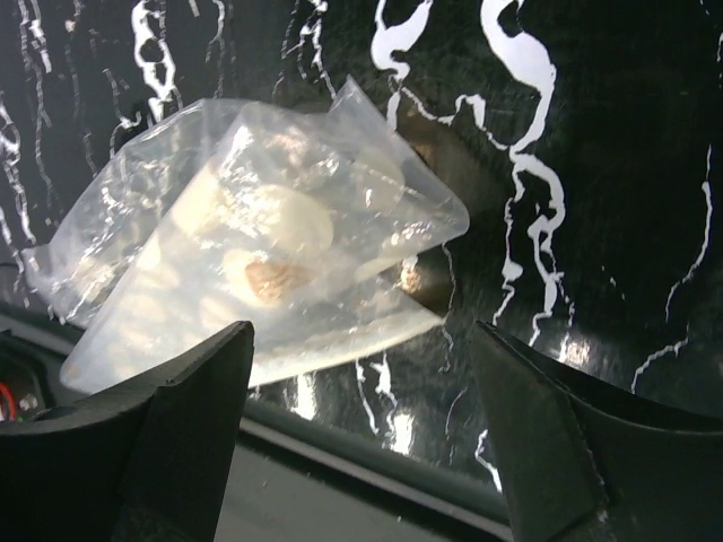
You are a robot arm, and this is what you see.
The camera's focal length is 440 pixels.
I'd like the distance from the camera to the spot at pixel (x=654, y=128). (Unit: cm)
12.9 cm
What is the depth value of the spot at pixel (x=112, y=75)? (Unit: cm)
22.8 cm
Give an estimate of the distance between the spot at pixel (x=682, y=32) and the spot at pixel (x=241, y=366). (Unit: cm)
15.7 cm
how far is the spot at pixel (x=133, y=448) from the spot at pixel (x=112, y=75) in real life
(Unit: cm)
22.5 cm
